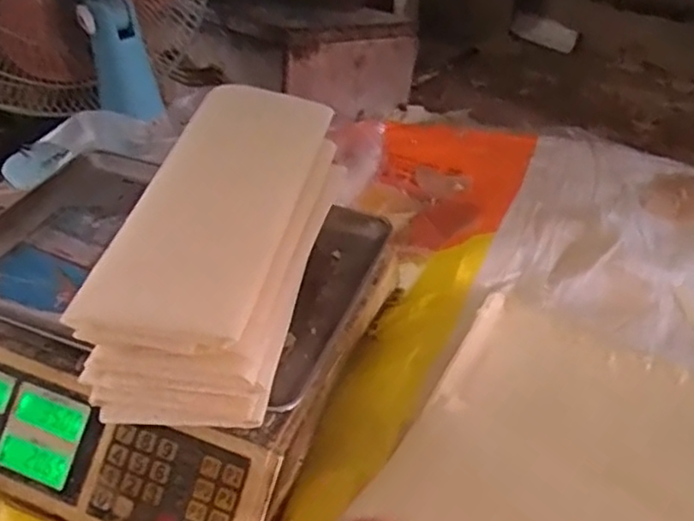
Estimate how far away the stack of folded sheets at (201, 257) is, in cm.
49.1
